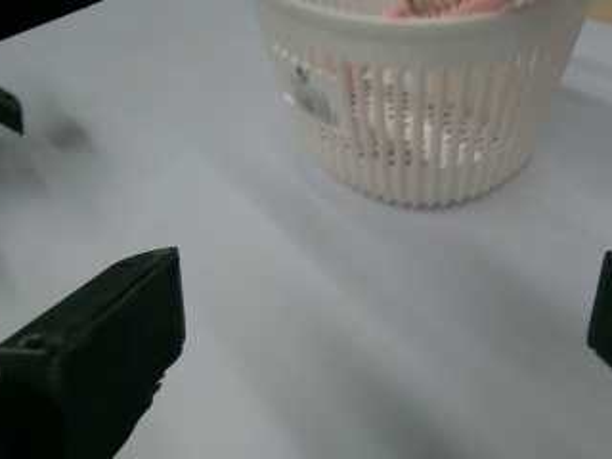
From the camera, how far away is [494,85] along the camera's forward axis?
0.153 meters

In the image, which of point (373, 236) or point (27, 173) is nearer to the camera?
point (373, 236)

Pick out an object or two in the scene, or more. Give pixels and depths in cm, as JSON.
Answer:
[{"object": "basket", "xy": [423, 106], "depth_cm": 15.9}]

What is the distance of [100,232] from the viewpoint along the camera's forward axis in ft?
0.825

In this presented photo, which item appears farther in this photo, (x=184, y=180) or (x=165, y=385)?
(x=184, y=180)

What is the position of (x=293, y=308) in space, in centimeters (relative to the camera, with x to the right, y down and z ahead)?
(-0.5, 3.7, 19.6)

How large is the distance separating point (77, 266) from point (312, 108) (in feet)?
0.513

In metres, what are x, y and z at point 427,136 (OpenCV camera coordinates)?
(0.054, -0.041, 0.180)

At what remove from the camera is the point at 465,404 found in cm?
15.5

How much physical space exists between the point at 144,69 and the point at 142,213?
0.168m

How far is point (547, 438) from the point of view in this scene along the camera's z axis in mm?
142

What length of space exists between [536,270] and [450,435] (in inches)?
3.30

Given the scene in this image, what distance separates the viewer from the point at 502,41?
0.136 meters

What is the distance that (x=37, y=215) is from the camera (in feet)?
0.891

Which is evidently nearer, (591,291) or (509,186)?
(591,291)

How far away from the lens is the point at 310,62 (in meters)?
0.172

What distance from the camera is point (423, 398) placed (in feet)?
0.525

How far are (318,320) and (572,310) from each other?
0.110 metres
